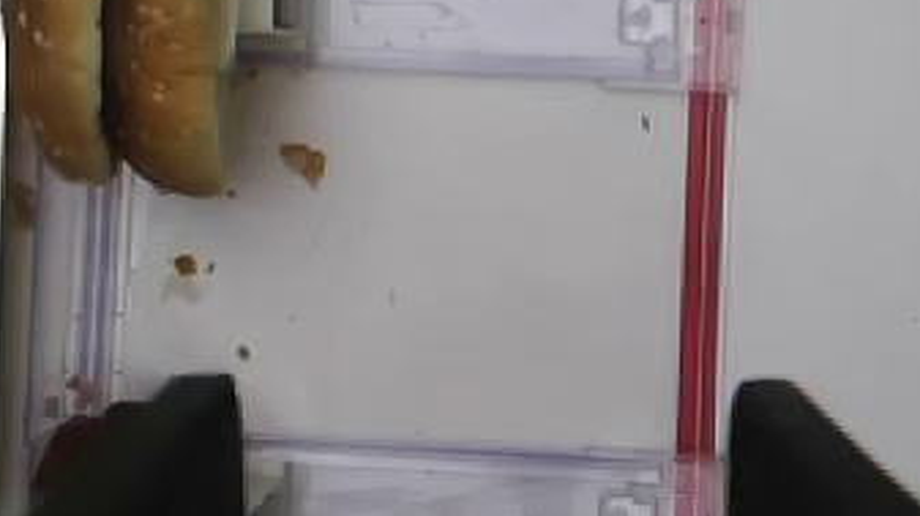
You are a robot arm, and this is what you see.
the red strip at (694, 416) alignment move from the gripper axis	5.7 centimetres right and 13.4 centimetres down
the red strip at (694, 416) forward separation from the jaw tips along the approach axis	20.5 centimetres
